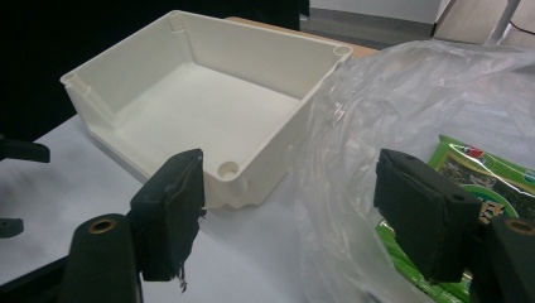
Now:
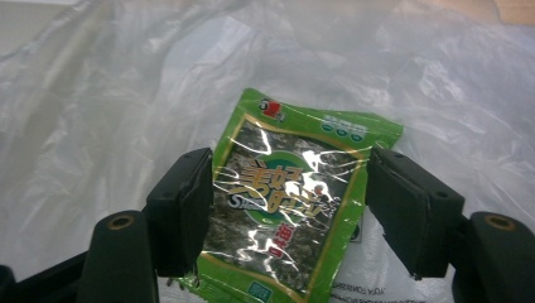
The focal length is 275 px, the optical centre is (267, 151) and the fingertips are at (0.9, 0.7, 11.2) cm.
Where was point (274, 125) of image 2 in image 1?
[476, 166]
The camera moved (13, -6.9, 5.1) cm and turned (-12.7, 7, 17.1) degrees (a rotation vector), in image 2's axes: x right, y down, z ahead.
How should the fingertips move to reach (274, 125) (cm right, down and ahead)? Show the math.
In image 1: (476, 166)
Lens distortion: small
Corrected for the turn = (476, 166) rotated by (12.7, -7, -17.1) degrees = (421, 52)
Shift in x = 421 − 274 = 147 px
Pixels from centre = 421 − 267 = 154 px
Depth = (focal length × move right − pixels from centre × move ahead) ÷ shift = (275 × 13 − 154 × 5.1) ÷ 147 = (3575 − 785.4) ÷ 147 = 2789.6 ÷ 147 = 19.0 cm
Right of the camera = (x − centre x) × depth ÷ focal length = (274 − 267) × 19.0 ÷ 275 = 0.5 cm
Down from the camera = (y − centre y) × depth ÷ focal length = (125 − 151) × 19.0 ÷ 275 = -1.8 cm
Offset = (right, down, depth) − fingertips = (0.5, -1.8, 19.0) − (0.9, 0.7, 11.2) = (-0.4, -2.5, 7.8) cm
Is that point where the fingertips would close? no
